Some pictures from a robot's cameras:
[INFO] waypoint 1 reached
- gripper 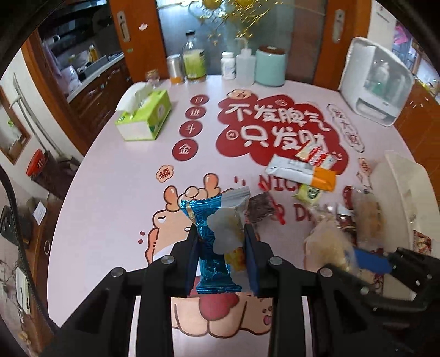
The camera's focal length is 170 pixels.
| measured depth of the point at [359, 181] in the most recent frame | 11.1 inches |
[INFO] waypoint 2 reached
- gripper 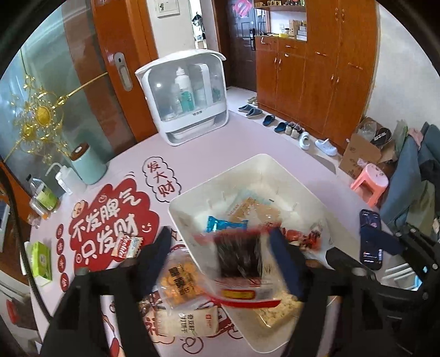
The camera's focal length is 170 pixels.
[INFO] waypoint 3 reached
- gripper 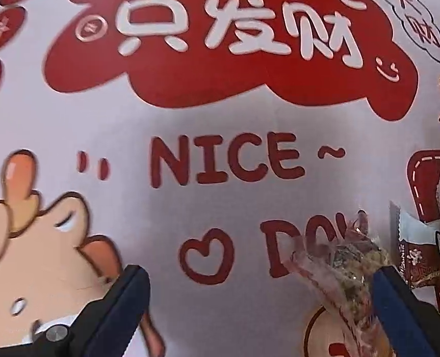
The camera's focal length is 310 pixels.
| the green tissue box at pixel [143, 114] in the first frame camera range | 12.5 inches |
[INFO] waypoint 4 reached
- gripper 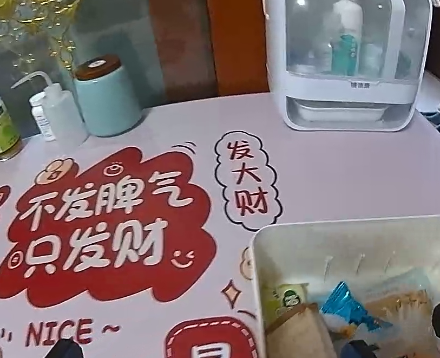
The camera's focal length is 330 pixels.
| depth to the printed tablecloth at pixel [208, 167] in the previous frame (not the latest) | 7.1 inches |
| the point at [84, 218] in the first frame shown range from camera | 10.6 inches |
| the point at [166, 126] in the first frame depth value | 15.2 inches |
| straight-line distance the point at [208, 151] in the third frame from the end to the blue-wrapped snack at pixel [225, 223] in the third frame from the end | 11.5 inches |
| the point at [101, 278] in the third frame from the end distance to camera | 2.5 inches |
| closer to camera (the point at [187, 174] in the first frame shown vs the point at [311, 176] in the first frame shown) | The point at [311, 176] in the first frame shown |
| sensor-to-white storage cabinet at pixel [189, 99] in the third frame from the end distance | 19.2 inches |
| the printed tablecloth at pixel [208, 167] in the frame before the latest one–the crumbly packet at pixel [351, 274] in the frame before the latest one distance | 3.8 inches |
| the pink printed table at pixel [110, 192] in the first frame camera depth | 11.7 inches |
